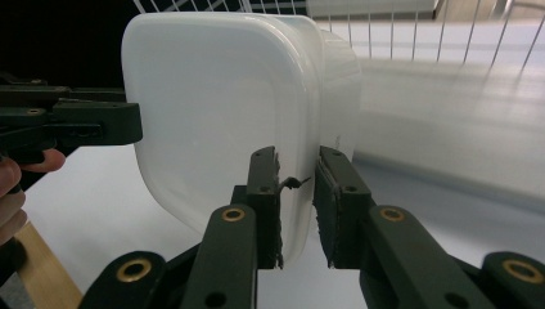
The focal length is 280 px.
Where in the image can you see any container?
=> (232,110)
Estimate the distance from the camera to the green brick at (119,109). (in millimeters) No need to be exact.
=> no green brick in view
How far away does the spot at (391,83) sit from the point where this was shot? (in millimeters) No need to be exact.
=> 311 millimetres
